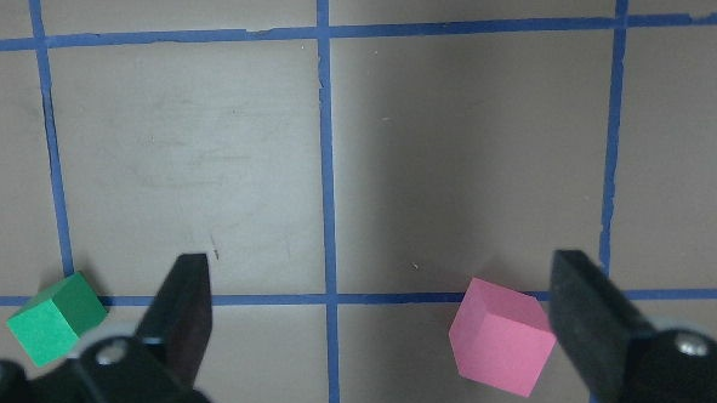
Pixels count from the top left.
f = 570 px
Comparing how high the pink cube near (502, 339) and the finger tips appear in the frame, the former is lower.
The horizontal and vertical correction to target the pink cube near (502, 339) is 11.2 cm right and 18.5 cm down.
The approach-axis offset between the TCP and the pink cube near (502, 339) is 25.5 cm.
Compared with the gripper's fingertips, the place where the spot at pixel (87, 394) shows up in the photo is lower.
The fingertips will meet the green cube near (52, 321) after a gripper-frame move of 25.4 cm left, 18.4 cm down and 27.1 cm forward.
